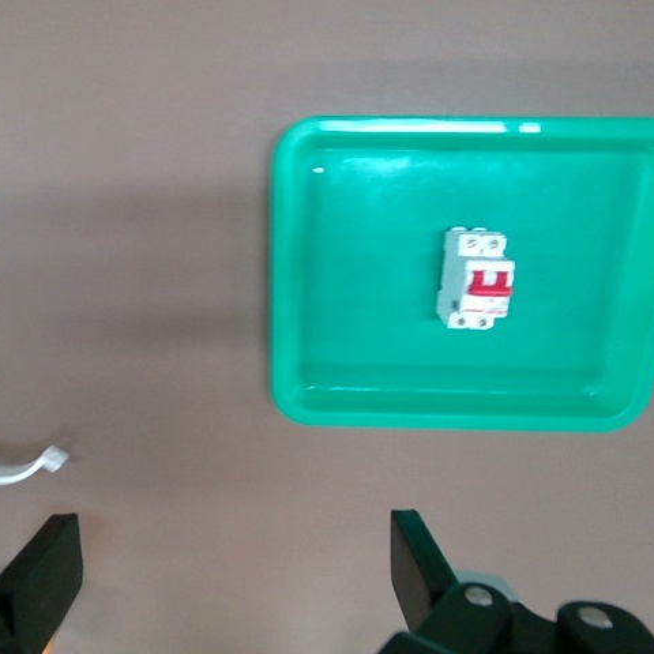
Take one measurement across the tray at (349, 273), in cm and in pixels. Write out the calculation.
Real size ~ 26.8 cm
Edges: (484, 430), (486, 119)
Apparent size = sqrt((486 - 484)**2 + (430 - 119)**2) = 311 px
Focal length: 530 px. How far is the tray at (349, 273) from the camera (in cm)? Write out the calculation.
Distance = focal length * real size / apparent size = 530 * 26.8 / 311 = 45.7 cm
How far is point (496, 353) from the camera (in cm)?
48.4
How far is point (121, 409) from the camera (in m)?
0.521
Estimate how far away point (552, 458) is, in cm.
51.4
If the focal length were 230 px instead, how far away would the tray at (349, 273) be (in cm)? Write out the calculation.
Distance = focal length * real size / apparent size = 230 * 26.8 / 311 = 19.8 cm
